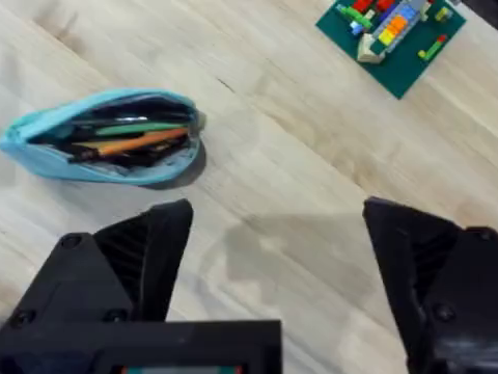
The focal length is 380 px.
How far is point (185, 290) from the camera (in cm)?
50.1
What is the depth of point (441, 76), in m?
0.550
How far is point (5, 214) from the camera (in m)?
0.489
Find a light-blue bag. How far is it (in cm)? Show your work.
Pixel: (40, 159)
Edge pixels: (97, 180), (101, 92)
Apparent span = √((101 − 97)² + (180 − 92)²) = 88 px
Real span ≈ 9.8 cm
Distance from the camera = focal length × real span / apparent span = 380 × 9.8 / 88 = 42.3 cm
